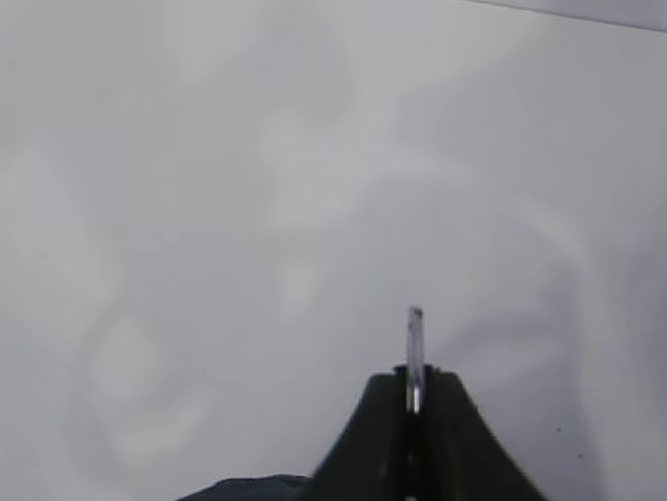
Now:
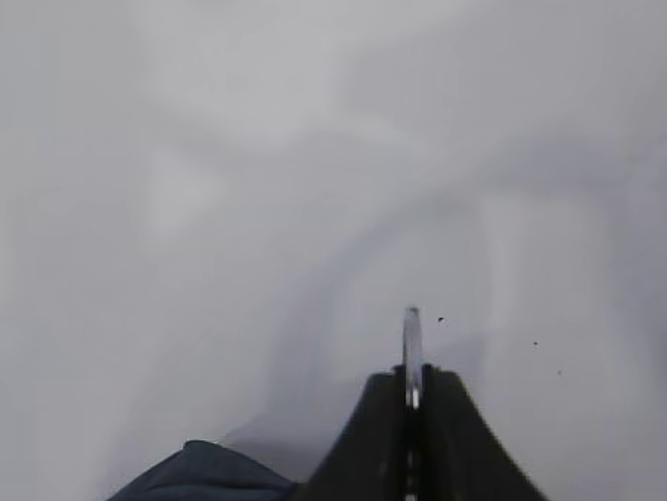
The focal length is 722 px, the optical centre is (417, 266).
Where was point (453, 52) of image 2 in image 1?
[501, 173]
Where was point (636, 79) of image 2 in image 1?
[659, 194]
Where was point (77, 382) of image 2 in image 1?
[184, 456]
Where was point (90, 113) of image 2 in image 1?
[197, 226]
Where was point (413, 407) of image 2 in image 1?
on the gripper
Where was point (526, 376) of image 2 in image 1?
[571, 452]
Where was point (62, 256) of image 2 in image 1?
[172, 347]
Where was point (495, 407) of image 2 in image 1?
[545, 480]
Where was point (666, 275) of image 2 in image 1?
out of view
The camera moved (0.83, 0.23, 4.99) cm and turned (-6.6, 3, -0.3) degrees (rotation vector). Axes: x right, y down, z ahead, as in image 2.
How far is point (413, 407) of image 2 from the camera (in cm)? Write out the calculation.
Match in image 1: it moves with the camera, so can't triangulate
Depth: about 10.4 cm
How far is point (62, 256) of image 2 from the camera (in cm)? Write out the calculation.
Match in image 1: (172, 347)
Lens distortion: small
Without the rotation = (172, 347) rotated by (6.6, -3, 0.3) degrees = (130, 263)
Parallax in x = 130 - 62 = 68 px
Pixels from centre = 130 - 417 = -287 px
Depth = (focal length * move right - pixels from centre * move ahead) / parallax = (722 * 0.83 - (-287) * 4.99) / 68 = (599.26 - (-1432.13)) / 68 = 2031.39 / 68 = 29.9 cm
